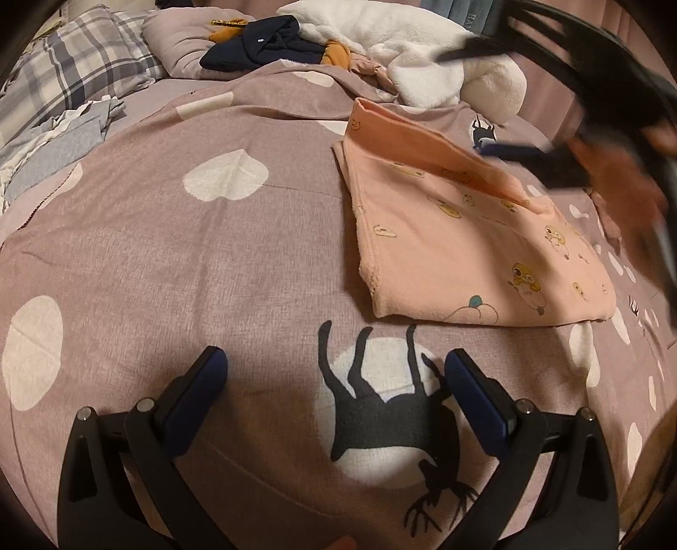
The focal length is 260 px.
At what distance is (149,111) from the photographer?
24.8cm

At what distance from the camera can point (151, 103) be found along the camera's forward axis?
0.883 feet

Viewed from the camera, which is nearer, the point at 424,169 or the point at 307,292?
the point at 307,292

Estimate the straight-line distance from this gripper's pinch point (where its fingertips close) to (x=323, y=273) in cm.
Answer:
3.8

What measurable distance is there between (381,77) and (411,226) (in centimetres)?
39.7

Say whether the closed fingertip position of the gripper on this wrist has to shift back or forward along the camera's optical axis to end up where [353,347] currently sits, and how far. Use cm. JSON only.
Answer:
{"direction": "back", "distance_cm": 2.1}

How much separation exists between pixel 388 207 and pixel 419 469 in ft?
0.476

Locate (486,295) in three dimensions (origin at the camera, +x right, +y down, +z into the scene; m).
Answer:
(0.085, 0.011, 0.132)

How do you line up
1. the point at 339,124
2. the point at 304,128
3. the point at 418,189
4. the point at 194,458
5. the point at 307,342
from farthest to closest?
the point at 339,124 → the point at 304,128 → the point at 418,189 → the point at 307,342 → the point at 194,458

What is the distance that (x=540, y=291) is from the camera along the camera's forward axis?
0.149m

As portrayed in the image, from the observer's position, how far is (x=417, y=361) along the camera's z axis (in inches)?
4.35

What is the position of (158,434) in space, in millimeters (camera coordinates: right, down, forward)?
(-51, 45, 50)

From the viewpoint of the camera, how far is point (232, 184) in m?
0.158

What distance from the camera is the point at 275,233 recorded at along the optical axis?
0.457 feet

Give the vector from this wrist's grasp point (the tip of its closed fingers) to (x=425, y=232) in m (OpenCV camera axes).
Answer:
(0.053, -0.062, 0.021)

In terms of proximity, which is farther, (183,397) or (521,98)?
(521,98)

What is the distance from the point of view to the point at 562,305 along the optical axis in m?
0.148

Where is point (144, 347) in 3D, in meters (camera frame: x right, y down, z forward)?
(-0.080, 0.029, 0.082)

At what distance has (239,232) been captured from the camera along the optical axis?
133 millimetres

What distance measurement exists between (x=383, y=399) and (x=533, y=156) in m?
0.194

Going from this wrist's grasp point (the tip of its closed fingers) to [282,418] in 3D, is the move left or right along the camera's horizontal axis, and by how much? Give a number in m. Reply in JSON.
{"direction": "left", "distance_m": 0.021}

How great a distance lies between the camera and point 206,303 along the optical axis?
10.3cm

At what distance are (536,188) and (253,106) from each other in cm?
51.1

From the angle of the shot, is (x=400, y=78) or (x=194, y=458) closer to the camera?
(x=194, y=458)

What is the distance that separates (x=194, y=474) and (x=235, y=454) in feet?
0.062

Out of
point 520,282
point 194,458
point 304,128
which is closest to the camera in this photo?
point 194,458

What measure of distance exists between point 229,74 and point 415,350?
0.572 m
